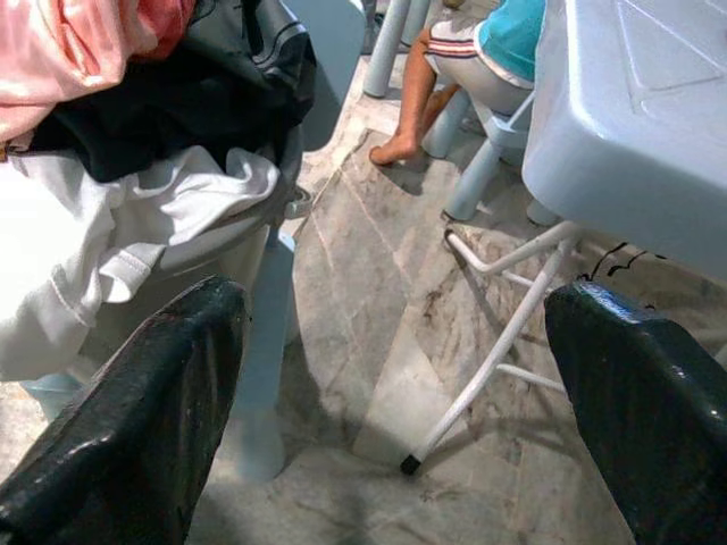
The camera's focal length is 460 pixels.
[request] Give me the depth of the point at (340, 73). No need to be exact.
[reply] approximately 459 mm
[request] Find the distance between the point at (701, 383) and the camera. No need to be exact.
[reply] approximately 62 mm
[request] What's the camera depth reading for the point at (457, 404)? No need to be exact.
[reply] approximately 786 mm
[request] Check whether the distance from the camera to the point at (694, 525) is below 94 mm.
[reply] yes
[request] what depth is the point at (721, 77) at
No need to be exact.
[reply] approximately 233 mm
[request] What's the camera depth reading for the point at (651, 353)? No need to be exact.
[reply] approximately 68 mm
